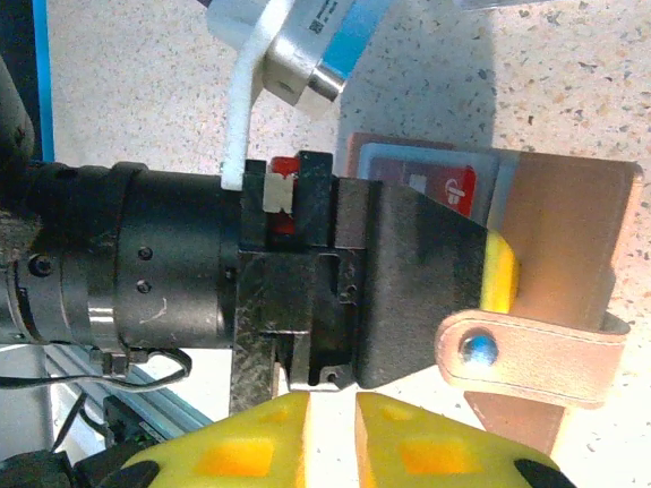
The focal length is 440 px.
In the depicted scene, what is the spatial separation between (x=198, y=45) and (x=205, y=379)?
25.8 cm

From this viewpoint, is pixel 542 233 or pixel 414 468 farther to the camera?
pixel 542 233

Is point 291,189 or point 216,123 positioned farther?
point 216,123

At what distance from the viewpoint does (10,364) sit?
56.8cm

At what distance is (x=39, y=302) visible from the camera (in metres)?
0.115

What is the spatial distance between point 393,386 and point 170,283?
157mm

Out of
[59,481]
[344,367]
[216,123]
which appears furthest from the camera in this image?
[59,481]

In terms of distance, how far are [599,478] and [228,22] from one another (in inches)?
8.77

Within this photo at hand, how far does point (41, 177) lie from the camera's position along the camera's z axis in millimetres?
121

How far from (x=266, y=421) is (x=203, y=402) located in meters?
0.322

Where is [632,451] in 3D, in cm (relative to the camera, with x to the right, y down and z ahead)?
(11.8, 7.9, 16.7)

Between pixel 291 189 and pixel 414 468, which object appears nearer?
pixel 414 468

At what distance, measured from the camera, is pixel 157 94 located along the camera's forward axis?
0.366 metres

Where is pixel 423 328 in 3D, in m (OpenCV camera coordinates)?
(0.028, 0.024, 0.126)

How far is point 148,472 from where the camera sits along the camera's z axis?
0.197ft

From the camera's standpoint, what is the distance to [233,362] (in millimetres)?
101

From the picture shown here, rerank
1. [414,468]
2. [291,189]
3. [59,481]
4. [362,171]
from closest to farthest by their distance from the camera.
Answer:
1. [414,468]
2. [291,189]
3. [362,171]
4. [59,481]

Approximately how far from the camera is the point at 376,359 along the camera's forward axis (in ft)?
0.404

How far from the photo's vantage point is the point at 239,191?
0.416ft

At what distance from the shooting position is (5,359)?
1.838ft

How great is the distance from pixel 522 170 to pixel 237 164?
0.340ft

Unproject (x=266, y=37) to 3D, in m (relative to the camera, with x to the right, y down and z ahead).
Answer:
(-0.016, -0.055, 0.119)

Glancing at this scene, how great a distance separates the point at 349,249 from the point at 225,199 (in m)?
0.038
